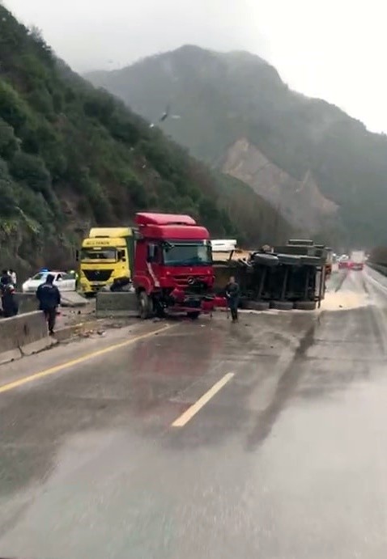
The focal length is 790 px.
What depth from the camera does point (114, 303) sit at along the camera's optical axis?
26.5 m

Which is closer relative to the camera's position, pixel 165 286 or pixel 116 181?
pixel 165 286

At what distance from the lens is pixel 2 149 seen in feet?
153

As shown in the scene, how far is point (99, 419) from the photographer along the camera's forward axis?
8883 millimetres

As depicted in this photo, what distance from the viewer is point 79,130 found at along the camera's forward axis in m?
68.5

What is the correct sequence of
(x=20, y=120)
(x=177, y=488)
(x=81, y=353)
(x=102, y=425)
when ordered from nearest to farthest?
(x=177, y=488) → (x=102, y=425) → (x=81, y=353) → (x=20, y=120)

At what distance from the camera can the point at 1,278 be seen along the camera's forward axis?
2352 centimetres

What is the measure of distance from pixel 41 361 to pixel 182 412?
5.60 metres

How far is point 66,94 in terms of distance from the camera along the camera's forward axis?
72.7 metres

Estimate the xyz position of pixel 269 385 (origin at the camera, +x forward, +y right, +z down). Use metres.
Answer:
(11.64, 1.12, 1.57)

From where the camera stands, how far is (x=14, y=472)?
668cm

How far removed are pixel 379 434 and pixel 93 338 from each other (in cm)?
1125

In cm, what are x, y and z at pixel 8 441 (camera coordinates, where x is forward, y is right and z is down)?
(781, -183, 160)

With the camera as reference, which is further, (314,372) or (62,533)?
(314,372)

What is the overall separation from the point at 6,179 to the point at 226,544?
39.1 meters

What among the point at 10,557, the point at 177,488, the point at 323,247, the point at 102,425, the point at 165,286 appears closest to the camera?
the point at 10,557

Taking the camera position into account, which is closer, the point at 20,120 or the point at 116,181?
the point at 20,120

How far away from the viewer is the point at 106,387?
36.8 feet

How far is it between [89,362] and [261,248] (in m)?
19.0

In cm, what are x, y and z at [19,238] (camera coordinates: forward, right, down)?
(4097, -906, -214)

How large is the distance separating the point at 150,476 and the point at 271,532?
1579 mm

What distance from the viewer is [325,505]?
590 centimetres

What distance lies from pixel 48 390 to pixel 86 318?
1477 cm
